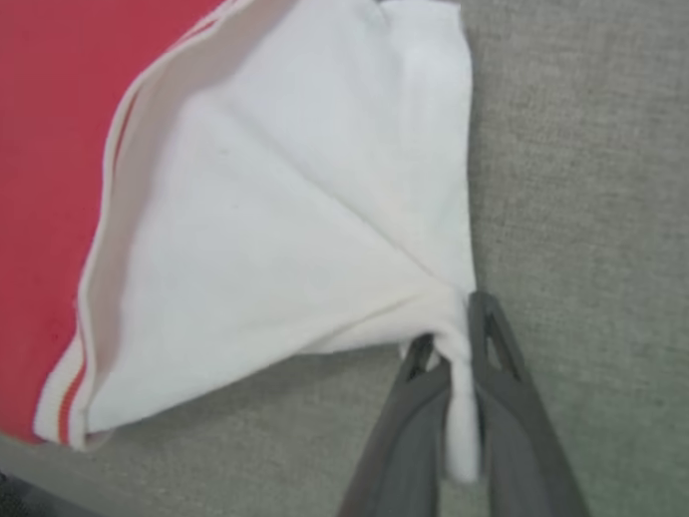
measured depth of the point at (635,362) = 10.7 cm
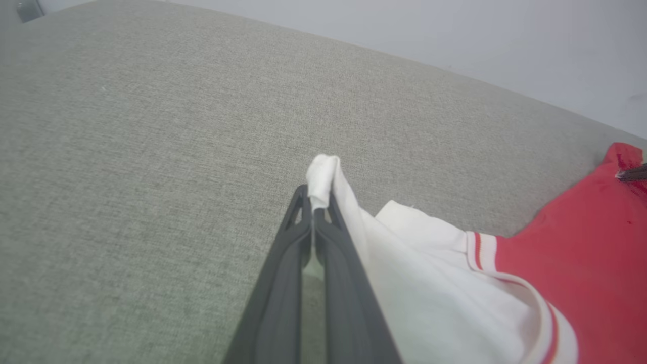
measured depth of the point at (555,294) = 14.3 cm
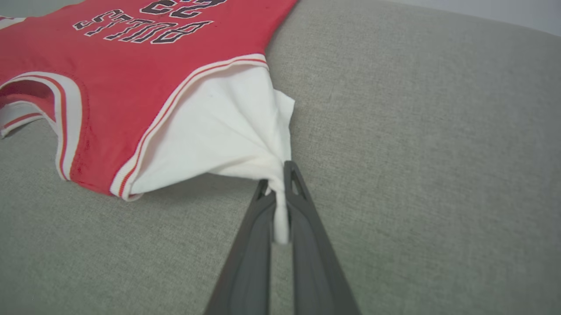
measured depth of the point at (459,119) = 17.4 cm
